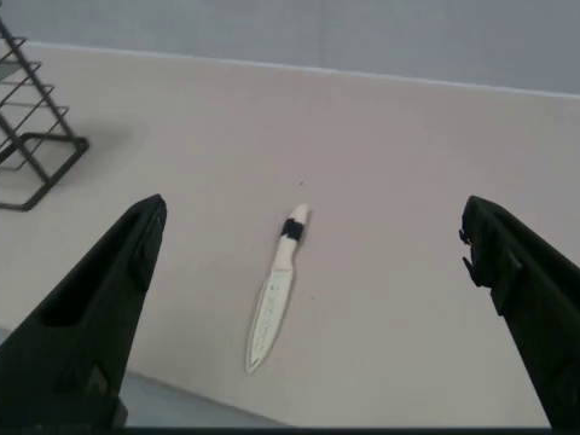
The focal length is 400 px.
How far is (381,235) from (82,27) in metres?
0.743

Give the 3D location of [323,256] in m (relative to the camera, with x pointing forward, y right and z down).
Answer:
(0.382, 0.032, 0.038)

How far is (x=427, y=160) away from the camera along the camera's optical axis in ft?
1.510

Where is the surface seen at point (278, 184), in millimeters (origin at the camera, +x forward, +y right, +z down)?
(448, -13, -37)

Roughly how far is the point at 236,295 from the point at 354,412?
0.139m

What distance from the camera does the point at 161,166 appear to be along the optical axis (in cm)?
48.3

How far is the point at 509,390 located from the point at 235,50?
646 millimetres

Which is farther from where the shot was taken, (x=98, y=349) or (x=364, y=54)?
(x=364, y=54)

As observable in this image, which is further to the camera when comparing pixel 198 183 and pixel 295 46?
pixel 295 46

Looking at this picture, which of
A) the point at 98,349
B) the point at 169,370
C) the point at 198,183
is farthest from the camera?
the point at 198,183

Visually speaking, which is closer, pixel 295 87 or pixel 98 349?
pixel 98 349

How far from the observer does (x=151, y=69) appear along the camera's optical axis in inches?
25.48

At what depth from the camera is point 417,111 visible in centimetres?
52.2

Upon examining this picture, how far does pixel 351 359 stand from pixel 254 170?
0.795 ft

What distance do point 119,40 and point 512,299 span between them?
0.851 meters

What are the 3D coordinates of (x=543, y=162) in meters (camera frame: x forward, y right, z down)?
(0.446, 0.287, -0.062)

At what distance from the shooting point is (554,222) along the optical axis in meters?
0.392

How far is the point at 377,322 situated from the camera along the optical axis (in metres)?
0.337

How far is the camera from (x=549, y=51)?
0.565 metres

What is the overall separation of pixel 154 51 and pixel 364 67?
0.399 m

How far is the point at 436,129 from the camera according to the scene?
1.625ft

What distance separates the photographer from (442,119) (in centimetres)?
50.7

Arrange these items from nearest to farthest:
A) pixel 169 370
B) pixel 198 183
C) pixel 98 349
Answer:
pixel 98 349
pixel 169 370
pixel 198 183
